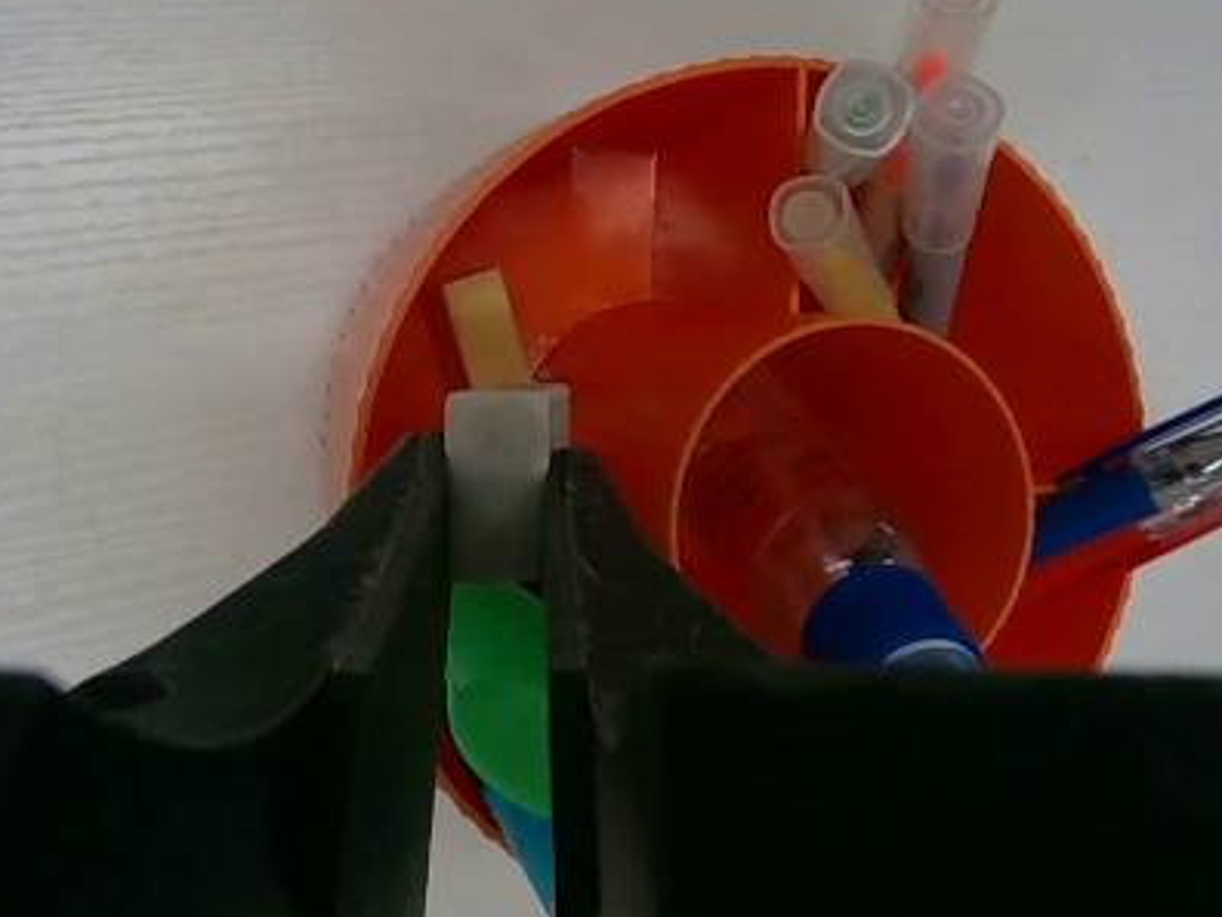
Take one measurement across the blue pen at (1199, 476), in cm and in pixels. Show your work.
Real size ≈ 1.7 cm
Edges: (1171, 419), (1215, 508)
Apparent size = sqrt((1215 - 1171)^2 + (508 - 419)^2) = 99 px
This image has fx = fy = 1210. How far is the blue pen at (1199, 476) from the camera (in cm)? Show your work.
Distance = focal length * real size / apparent size = 1210 * 1.7 / 99 = 20.8 cm
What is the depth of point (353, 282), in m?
0.277
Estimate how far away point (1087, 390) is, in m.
0.225
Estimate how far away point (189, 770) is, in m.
0.044
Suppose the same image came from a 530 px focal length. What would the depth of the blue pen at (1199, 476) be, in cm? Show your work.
Distance = focal length * real size / apparent size = 530 * 1.7 / 99 = 9.1 cm
